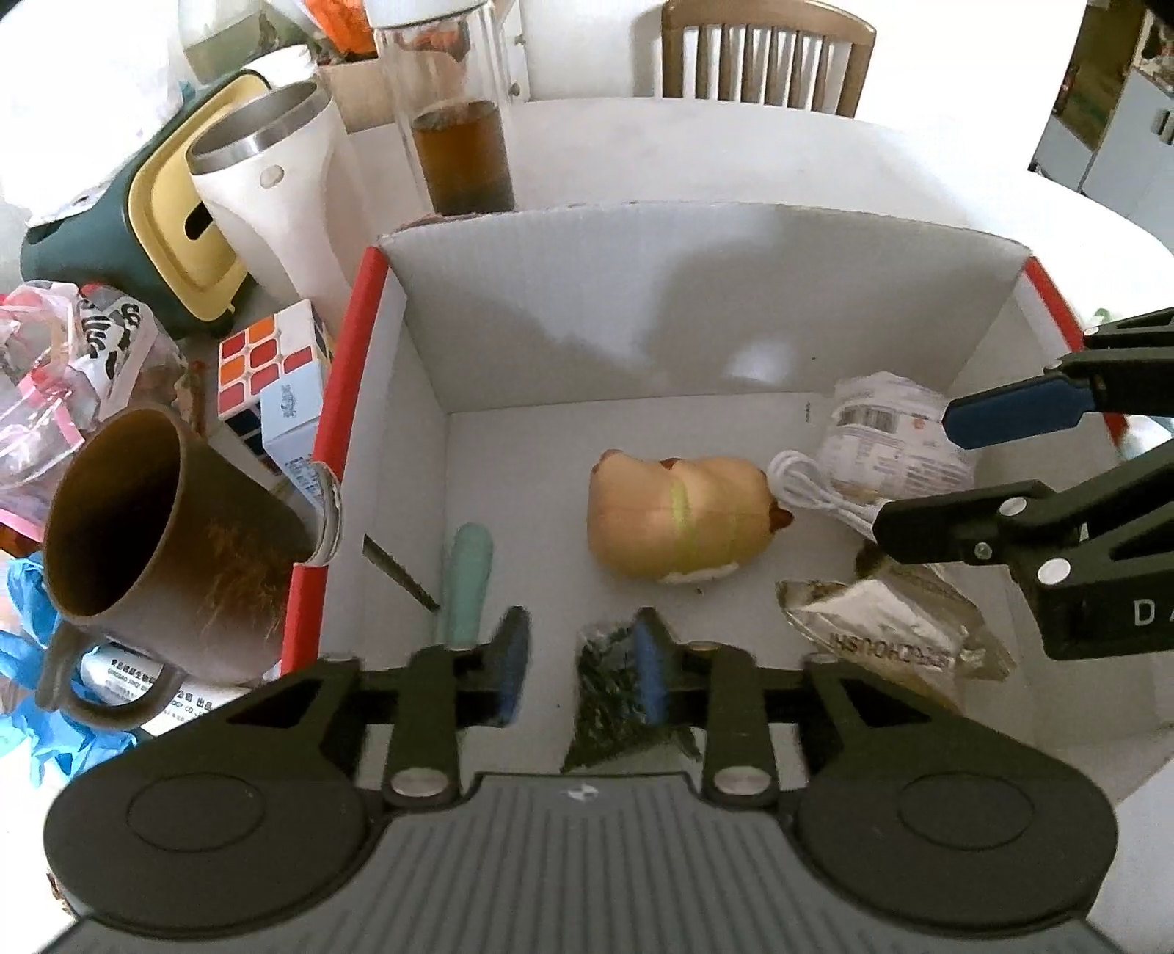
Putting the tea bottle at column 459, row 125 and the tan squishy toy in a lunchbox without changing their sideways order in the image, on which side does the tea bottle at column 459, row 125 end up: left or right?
left
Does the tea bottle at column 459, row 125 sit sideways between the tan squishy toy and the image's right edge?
no
